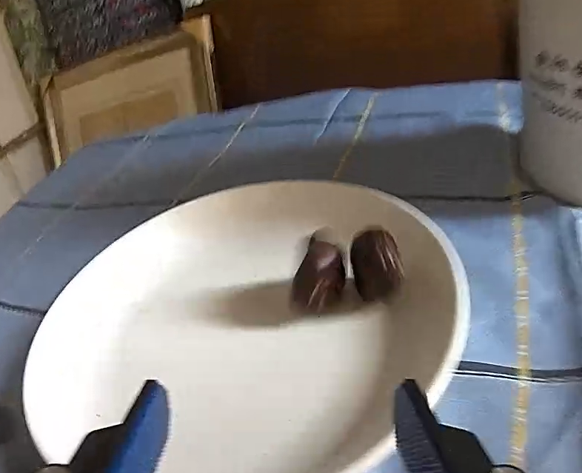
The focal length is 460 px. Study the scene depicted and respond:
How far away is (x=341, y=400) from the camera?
0.691ft

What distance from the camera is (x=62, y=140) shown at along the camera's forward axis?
4.468ft

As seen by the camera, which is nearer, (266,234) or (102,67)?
(266,234)

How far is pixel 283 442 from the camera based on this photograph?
0.198m

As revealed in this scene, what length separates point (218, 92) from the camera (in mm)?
1184

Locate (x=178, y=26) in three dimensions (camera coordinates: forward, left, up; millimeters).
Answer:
(1151, 309, 590)

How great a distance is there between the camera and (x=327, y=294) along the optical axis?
259 mm

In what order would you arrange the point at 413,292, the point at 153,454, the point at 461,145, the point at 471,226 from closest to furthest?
the point at 153,454, the point at 413,292, the point at 471,226, the point at 461,145

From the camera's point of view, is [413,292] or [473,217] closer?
[413,292]

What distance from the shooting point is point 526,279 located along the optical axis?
253 mm

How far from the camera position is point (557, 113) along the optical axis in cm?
27.8

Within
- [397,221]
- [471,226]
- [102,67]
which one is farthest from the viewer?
[102,67]

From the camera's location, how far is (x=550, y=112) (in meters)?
0.284

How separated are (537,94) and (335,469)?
28.8 centimetres

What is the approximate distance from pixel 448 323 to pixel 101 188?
459 millimetres

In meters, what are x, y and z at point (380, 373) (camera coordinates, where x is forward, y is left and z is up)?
(0.216, -0.045, -0.067)

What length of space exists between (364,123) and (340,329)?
0.304 m

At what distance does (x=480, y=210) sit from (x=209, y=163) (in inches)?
11.83

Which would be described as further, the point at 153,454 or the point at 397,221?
the point at 397,221

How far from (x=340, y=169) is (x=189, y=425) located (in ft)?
0.915

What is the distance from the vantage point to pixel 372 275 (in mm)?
251

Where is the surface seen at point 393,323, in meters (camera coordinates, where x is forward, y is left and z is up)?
(0.241, -0.056, -0.047)
